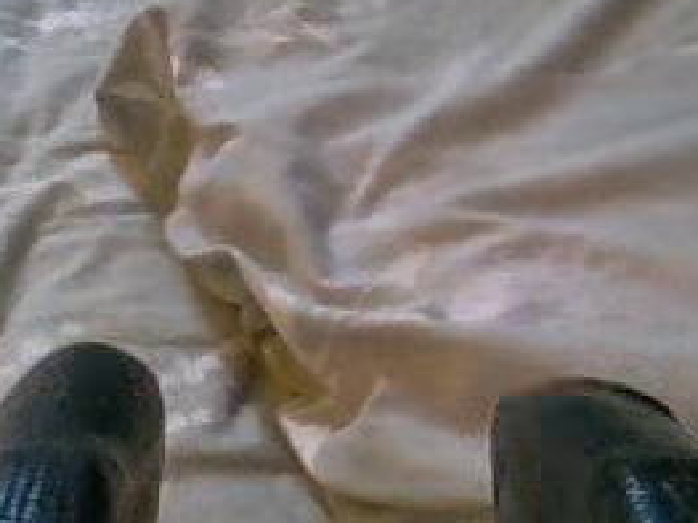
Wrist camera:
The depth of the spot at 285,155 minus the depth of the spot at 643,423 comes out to thirty-five centimetres.
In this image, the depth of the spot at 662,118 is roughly forty-five centimetres.
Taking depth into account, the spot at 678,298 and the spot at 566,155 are nine centimetres apart.
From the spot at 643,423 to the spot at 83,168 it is fifty-three centimetres.
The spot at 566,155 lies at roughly forty-three centimetres from the camera.
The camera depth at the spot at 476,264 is thirty-nine centimetres.
